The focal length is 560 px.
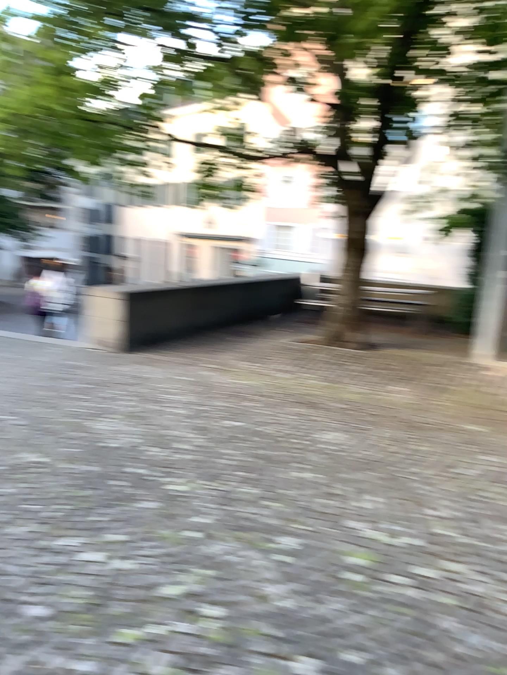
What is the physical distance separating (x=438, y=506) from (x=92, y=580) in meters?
1.79

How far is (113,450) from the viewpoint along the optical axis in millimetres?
3777

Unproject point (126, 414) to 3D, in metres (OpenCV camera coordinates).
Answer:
(-1.06, 0.71, 4.70)

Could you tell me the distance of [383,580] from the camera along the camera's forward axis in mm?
2246

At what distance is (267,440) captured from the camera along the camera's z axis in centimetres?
407

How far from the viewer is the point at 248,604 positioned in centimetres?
207

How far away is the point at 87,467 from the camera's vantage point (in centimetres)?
346

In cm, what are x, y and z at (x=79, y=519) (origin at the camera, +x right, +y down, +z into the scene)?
(-85, 93, 274)

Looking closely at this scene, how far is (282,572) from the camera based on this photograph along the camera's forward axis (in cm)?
229

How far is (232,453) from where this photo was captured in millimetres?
3779

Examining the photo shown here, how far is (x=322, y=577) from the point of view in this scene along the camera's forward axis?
2.26 meters

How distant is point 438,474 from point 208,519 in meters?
1.51

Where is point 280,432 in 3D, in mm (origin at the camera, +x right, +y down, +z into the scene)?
(209, 780, 4258)

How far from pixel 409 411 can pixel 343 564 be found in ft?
9.06

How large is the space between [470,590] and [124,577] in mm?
1362

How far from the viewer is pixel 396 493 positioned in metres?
3.13

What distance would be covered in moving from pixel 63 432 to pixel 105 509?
4.74 ft
